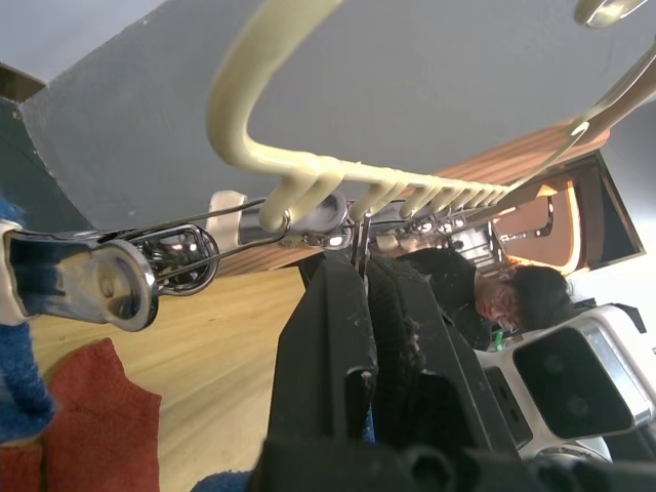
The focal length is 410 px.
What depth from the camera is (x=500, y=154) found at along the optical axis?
540 millimetres

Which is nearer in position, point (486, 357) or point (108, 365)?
point (486, 357)

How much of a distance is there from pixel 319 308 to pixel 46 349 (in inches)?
11.44

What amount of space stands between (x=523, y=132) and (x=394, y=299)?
530 millimetres

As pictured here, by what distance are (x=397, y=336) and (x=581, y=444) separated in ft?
0.51

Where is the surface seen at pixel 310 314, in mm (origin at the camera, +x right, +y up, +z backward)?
(-3, -12, -72)

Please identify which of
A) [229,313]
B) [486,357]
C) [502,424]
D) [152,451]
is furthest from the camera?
[229,313]

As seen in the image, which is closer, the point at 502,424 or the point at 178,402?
the point at 502,424

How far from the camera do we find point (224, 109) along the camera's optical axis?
0.259 ft

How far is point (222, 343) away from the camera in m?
0.44

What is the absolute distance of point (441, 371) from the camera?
0.06 meters

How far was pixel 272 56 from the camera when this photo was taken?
0.08 m

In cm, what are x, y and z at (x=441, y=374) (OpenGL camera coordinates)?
(1.7, -2.0, -6.2)

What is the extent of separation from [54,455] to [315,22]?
0.30 metres

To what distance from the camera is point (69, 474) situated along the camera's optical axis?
256 mm

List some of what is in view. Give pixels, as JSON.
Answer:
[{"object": "metal clip", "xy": [359, 232]}]

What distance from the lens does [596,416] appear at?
0.488ft

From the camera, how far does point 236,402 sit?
16.14 inches
